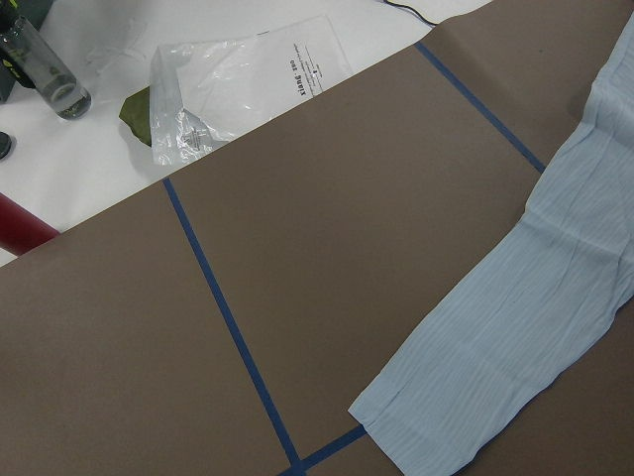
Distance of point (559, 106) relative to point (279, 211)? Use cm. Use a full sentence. Point (559, 106) lies at a distance from point (279, 211) of about 37.2 centimeters.
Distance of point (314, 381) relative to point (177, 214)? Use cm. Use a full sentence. Point (314, 381) lies at a distance from point (177, 214) of about 27.8 centimeters.
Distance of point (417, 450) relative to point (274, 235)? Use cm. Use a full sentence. Point (417, 450) lies at a distance from point (274, 235) of about 28.1 centimeters.
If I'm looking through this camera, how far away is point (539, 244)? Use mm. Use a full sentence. The distance between the lens and point (539, 244) is 502 millimeters.
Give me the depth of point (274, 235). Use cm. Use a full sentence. In this image, the depth of point (274, 235) is roughly 56.0 centimeters.
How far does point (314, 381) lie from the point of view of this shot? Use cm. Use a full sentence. The z-distance from the camera to point (314, 381) is 48.0 centimeters.
